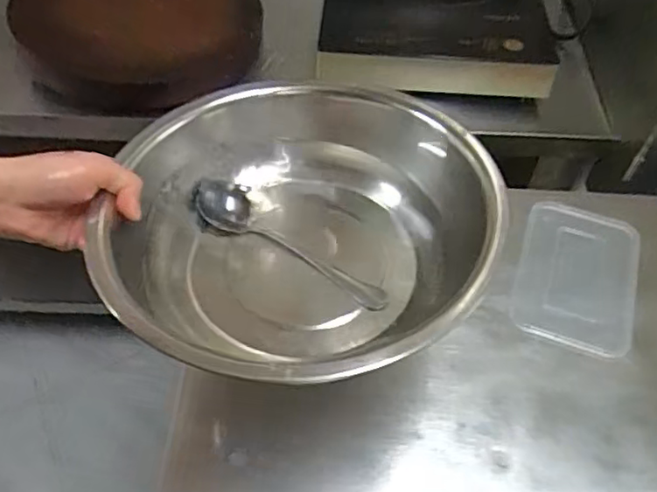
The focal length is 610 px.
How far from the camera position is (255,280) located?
0.470 meters

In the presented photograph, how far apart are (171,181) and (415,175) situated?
0.629ft

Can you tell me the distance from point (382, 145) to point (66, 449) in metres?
1.126

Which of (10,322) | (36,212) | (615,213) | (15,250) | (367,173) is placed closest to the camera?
(36,212)

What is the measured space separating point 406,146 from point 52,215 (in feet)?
0.869

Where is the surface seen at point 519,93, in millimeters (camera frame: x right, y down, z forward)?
(255, -203, 810)

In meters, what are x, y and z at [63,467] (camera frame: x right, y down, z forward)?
(-0.550, 0.459, 1.298)

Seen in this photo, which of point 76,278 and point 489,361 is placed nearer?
point 489,361

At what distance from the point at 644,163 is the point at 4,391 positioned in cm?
133.0

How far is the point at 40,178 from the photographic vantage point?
0.398 meters

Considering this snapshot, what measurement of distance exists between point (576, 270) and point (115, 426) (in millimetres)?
1055

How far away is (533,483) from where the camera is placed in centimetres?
49.7

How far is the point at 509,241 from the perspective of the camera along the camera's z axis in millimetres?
634

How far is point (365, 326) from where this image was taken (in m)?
0.434

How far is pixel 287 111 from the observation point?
1.689 feet

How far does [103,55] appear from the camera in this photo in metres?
1.033

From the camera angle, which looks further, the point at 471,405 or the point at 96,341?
the point at 96,341

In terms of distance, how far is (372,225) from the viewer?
1.605 feet

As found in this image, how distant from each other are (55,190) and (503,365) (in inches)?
15.67

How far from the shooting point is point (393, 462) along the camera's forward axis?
510mm

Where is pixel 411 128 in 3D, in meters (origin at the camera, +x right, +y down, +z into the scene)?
(0.065, -0.092, 0.479)

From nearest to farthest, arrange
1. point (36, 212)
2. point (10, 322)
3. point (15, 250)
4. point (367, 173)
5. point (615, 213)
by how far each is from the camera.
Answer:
1. point (36, 212)
2. point (367, 173)
3. point (615, 213)
4. point (15, 250)
5. point (10, 322)

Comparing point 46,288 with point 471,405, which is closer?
point 471,405
